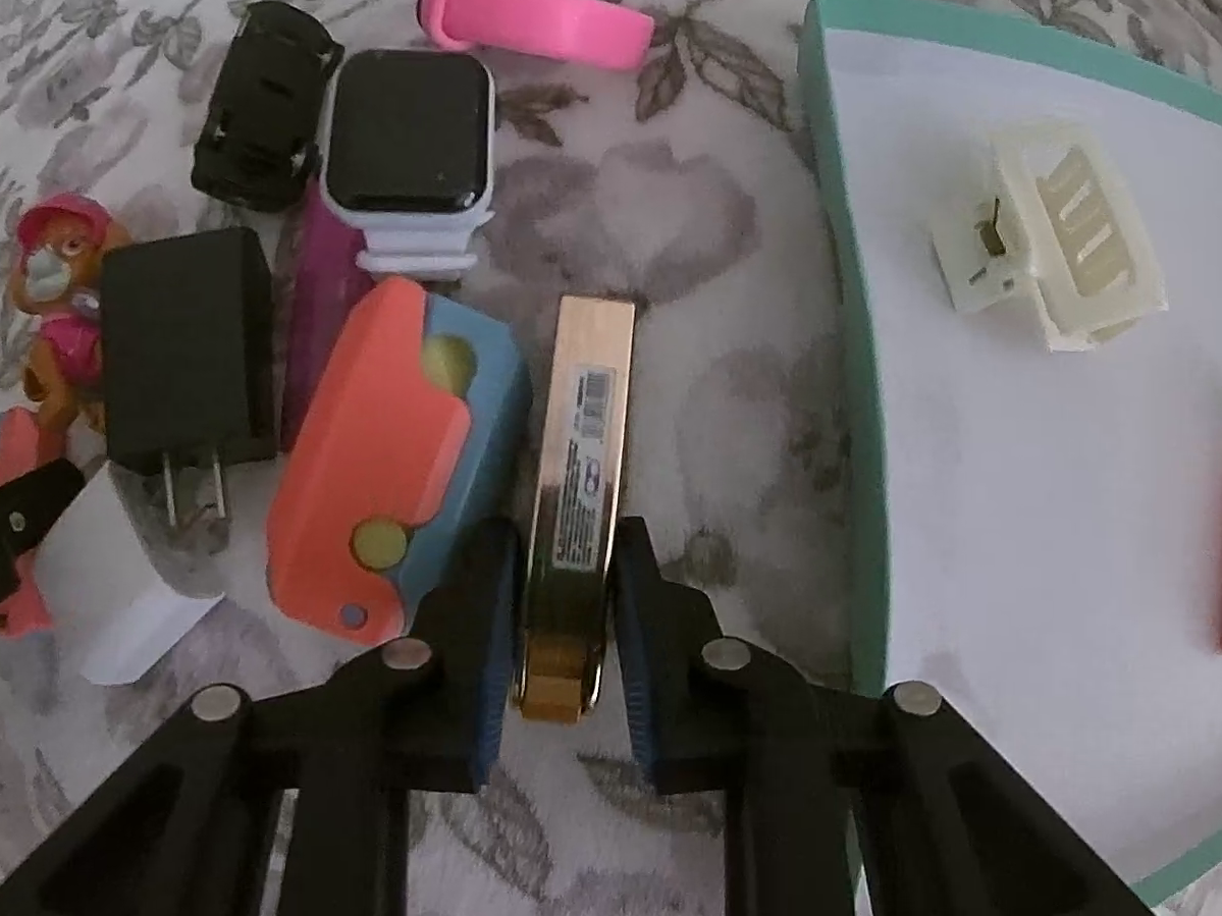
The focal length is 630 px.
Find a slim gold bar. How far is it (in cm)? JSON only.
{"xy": [584, 428], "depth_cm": 11.6}
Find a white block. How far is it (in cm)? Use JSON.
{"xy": [125, 591], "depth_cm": 11.1}
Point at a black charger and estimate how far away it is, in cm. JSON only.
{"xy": [187, 346], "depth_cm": 12.1}
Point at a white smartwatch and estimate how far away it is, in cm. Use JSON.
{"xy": [411, 143], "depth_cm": 11.3}
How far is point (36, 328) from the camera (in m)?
0.170
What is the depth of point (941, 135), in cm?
14.1
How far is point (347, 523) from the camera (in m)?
0.111
